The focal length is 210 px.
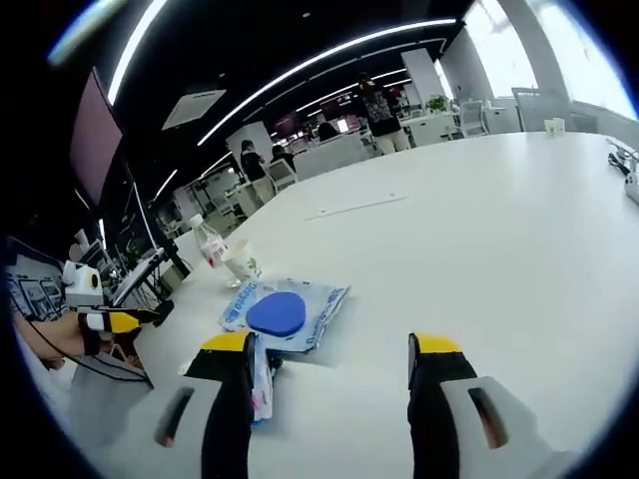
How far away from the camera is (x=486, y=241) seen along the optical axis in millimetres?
238

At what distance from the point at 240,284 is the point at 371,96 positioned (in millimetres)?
2630

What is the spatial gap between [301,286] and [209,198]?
514.5cm

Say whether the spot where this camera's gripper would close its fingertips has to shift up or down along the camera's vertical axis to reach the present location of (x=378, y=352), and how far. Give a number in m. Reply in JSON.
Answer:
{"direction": "down", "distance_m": 0.056}

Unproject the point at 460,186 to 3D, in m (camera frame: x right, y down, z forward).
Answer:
(0.301, -0.131, 0.401)

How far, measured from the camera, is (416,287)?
238mm

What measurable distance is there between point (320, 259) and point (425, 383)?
33.0 cm

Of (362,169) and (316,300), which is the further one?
(362,169)

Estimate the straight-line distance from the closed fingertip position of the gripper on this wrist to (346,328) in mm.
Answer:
114

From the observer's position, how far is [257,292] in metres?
0.35

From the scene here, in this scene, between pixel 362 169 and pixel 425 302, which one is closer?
pixel 425 302

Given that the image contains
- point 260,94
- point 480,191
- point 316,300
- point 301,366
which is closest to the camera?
point 301,366

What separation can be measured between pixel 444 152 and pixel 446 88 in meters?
5.07

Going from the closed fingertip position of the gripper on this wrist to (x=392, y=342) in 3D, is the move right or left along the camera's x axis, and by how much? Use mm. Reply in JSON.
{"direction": "right", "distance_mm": 54}

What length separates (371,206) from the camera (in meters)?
0.50

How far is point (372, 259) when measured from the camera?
1.056ft

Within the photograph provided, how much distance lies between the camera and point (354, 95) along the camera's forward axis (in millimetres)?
2704

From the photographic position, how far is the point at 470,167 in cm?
46.7

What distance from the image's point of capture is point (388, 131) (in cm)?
231.0

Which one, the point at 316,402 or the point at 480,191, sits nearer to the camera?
the point at 316,402

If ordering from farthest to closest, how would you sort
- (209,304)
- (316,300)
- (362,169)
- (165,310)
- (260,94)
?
(260,94) → (362,169) → (165,310) → (209,304) → (316,300)

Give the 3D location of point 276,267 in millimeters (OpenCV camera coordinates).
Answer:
(-111, 52, 428)

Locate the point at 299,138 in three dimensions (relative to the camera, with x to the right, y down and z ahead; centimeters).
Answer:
(-54.4, -190.2, 344.2)

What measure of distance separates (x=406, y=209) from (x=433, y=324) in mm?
283

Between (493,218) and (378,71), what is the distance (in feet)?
18.60

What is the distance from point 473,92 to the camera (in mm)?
2699

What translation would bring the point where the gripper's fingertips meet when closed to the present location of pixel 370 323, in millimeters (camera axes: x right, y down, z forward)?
(36, 37, 96)
